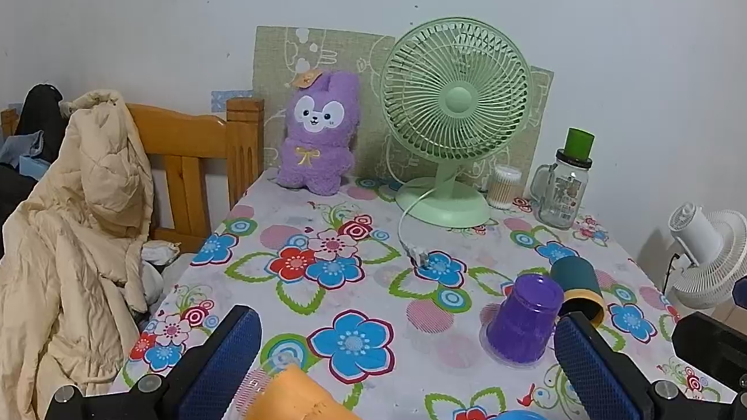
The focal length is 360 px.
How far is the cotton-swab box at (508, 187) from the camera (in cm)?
73.0
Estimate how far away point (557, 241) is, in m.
0.59
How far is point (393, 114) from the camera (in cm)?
49.6
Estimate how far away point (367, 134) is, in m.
0.69
